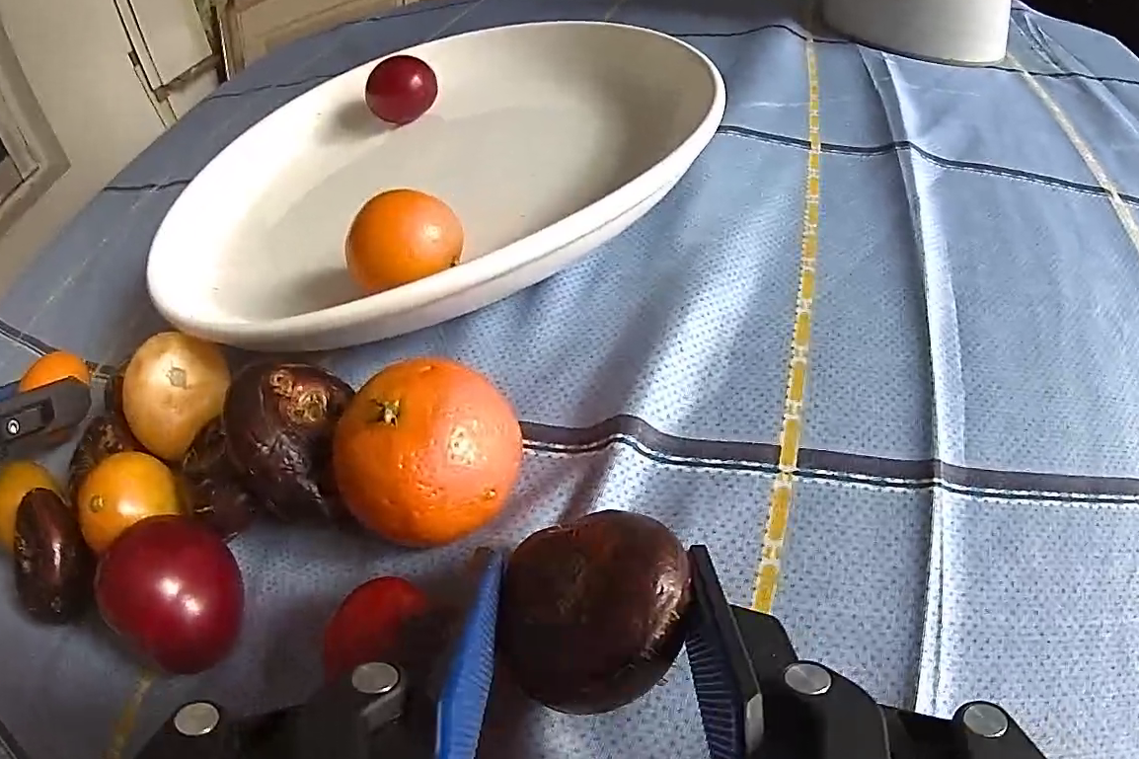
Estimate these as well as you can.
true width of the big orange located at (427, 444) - 4.2 centimeters
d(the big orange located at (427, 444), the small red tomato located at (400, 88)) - 24.0 centimeters
